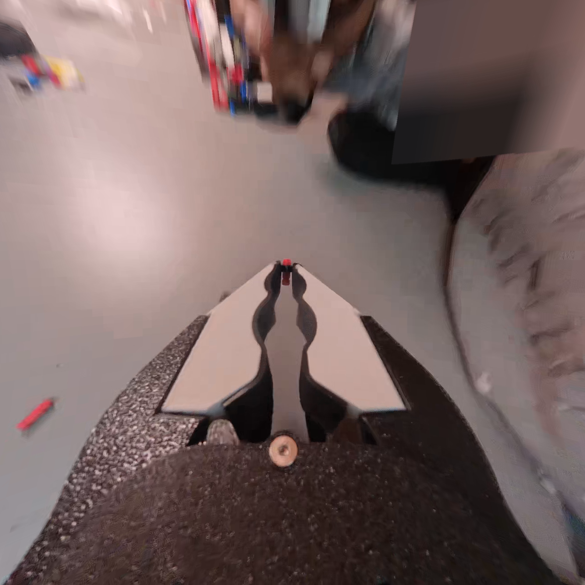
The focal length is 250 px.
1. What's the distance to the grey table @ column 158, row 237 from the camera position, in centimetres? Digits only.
20.8
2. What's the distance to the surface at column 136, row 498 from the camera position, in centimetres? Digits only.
4.5
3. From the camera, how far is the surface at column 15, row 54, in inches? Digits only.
10.7
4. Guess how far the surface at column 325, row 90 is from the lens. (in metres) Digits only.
0.247
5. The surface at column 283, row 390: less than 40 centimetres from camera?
Yes.
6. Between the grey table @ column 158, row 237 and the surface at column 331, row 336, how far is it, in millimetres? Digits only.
186
